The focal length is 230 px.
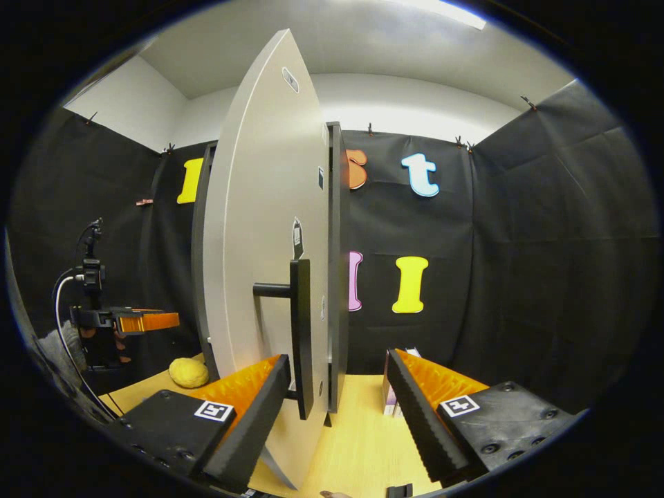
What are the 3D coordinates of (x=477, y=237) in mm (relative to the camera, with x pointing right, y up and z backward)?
(681, 65, -883)

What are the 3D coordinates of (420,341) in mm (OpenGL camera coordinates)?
(409, -480, -886)

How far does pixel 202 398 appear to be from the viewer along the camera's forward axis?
7.0cm

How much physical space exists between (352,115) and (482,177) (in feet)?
2.497

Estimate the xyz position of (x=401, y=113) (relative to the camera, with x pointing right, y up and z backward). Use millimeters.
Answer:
(383, 855, -981)

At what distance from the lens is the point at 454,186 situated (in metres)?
0.918

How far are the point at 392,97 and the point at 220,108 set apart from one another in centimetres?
111.7

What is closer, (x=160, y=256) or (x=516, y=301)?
(x=516, y=301)

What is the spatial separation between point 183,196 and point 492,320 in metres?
1.639

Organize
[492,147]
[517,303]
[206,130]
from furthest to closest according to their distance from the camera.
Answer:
1. [206,130]
2. [492,147]
3. [517,303]

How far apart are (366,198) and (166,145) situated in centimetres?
138.0

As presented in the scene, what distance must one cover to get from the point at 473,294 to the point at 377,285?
1.540 feet

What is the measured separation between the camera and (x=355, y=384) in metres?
0.735

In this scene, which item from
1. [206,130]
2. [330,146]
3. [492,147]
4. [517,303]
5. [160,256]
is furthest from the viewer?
[206,130]

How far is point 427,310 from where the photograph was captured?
894mm

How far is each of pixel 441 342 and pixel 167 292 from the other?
1.418m

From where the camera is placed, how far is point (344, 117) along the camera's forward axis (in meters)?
1.001

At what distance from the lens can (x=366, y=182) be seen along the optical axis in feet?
3.081

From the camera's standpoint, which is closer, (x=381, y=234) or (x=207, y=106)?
(x=381, y=234)

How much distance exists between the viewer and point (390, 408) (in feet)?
1.640

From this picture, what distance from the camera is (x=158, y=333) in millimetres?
895

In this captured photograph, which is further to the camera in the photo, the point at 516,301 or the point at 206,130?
the point at 206,130

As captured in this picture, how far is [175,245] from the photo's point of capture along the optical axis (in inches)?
37.18
